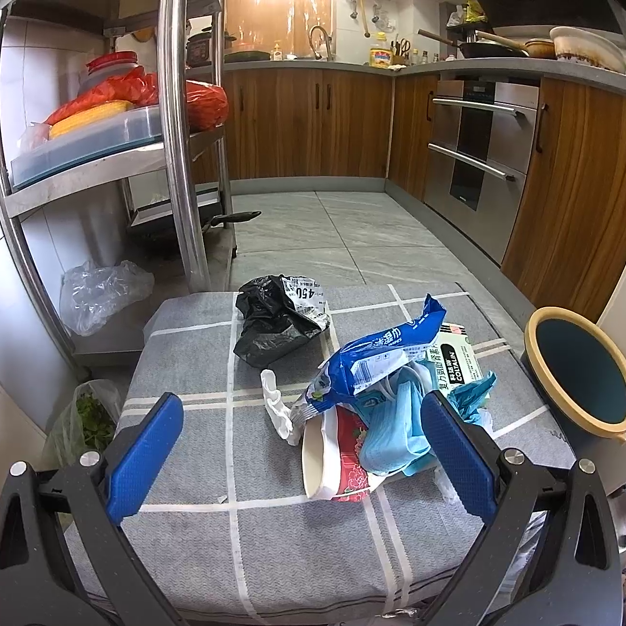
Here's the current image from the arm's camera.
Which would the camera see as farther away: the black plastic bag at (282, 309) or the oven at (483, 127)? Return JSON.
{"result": "oven"}
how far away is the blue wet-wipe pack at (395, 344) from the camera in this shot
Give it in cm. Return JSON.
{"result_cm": 22.2}
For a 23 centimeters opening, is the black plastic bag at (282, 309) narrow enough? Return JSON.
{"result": true}
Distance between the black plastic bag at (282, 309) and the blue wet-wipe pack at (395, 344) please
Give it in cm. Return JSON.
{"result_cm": 16.0}
